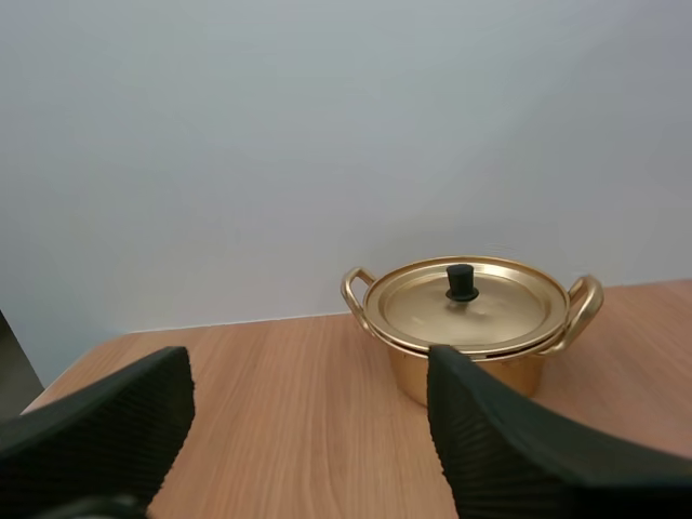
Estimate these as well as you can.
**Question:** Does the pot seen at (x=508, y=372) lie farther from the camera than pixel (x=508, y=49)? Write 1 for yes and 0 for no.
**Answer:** 0

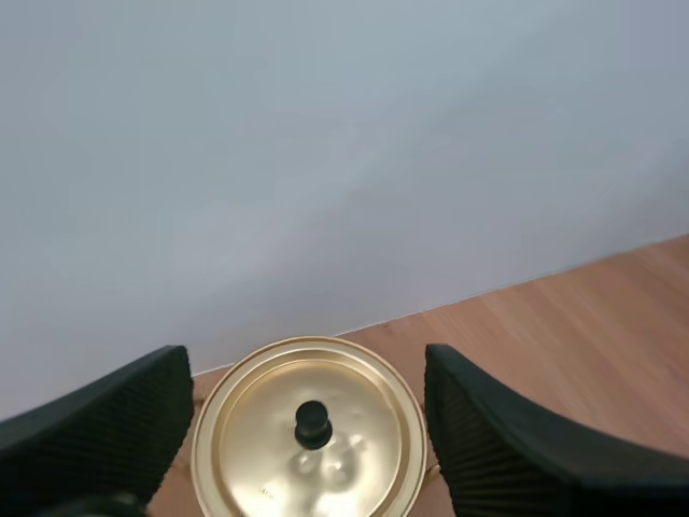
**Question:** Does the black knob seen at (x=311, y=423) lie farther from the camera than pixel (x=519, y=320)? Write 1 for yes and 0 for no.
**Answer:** 0

